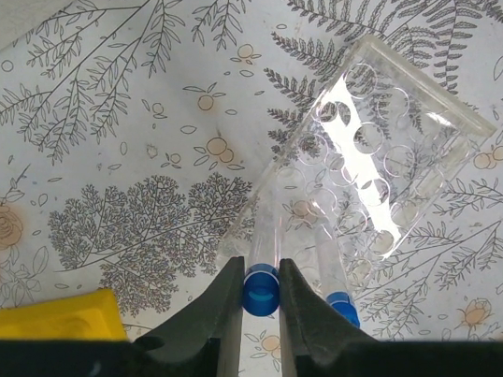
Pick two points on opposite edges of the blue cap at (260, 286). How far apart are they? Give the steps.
True span ~ 1.7 cm
Edges: (260, 264), (260, 315)
Apparent span = 315 - 264 = 51 px
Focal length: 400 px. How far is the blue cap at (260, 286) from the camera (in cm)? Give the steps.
Depth = focal length * true span / apparent span = 400 * 1.7 / 51 = 13.3 cm
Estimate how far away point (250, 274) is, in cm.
12.8
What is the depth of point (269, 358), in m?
0.269
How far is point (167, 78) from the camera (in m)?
0.214
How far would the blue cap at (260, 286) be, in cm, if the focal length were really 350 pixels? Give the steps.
Depth = focal length * true span / apparent span = 350 * 1.7 / 51 = 11.7 cm
